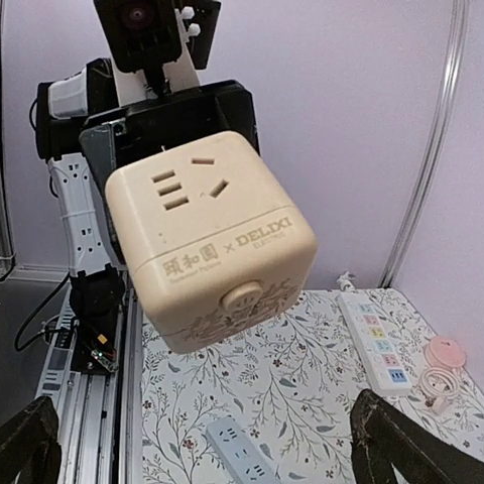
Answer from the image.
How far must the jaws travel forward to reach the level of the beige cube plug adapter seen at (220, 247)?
0.023 m

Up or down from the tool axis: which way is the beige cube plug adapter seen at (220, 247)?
up

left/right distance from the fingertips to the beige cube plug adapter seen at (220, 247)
right: 0.004 m

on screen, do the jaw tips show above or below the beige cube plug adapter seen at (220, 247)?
below

